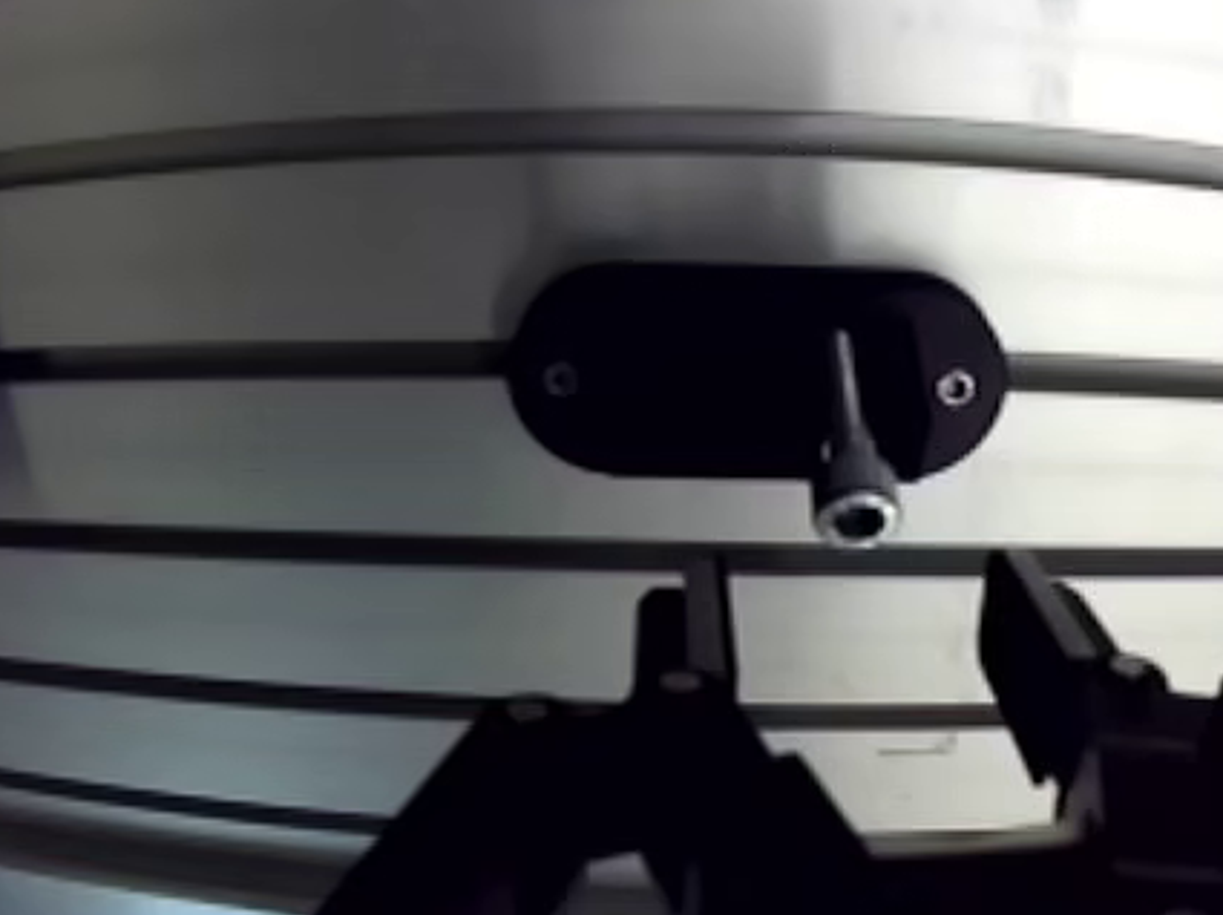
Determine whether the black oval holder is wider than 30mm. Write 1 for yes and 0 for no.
1
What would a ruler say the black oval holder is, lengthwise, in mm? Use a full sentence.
In the real world, the longest dimension of the black oval holder is about 106mm.
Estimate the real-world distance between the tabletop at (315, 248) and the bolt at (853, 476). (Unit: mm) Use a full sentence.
The straight-line distance between the tabletop and the bolt is 123mm.
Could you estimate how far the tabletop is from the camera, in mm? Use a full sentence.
Looking through the camera, the tabletop is about 225mm away.
